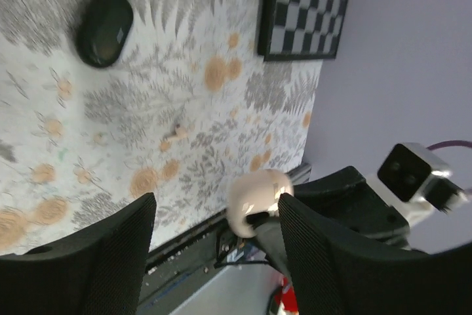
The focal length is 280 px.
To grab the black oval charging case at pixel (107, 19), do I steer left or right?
Left
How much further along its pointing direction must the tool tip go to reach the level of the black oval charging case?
Around 15cm
